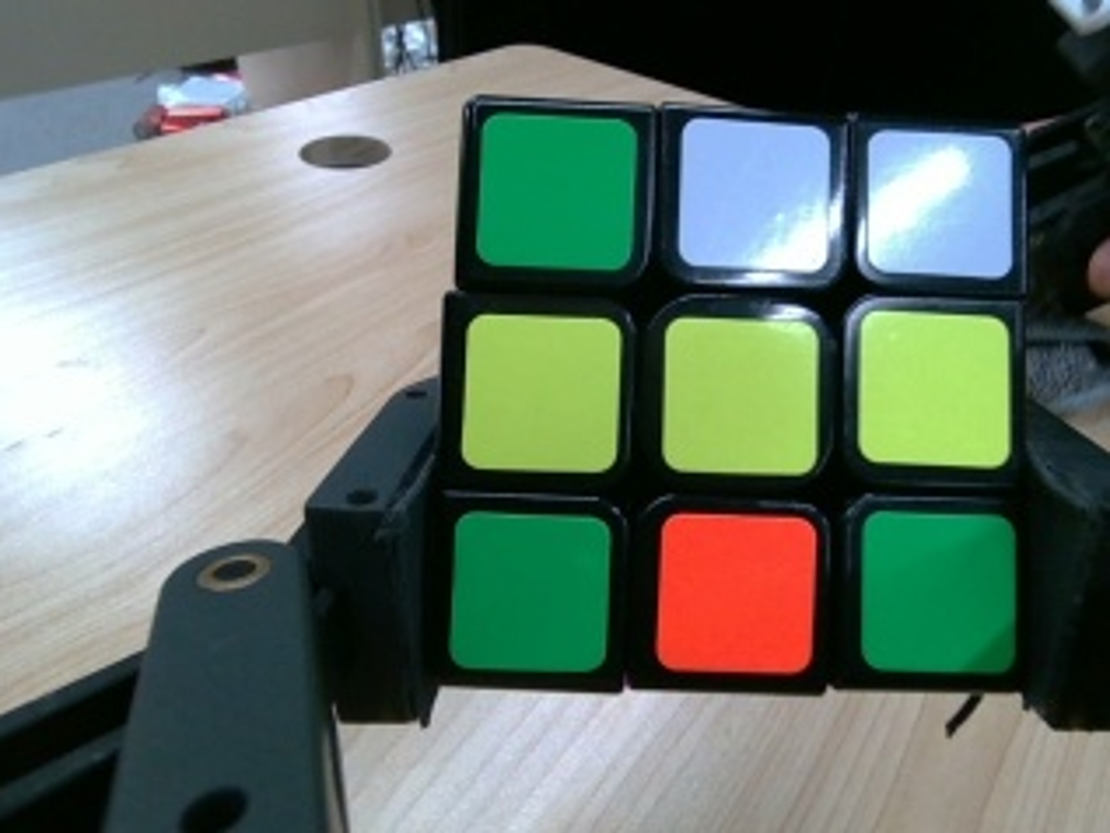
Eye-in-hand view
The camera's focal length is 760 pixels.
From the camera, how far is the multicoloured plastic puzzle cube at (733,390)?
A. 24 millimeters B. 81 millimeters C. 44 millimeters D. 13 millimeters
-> B.
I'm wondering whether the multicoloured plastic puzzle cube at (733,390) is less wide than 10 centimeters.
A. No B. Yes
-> B.
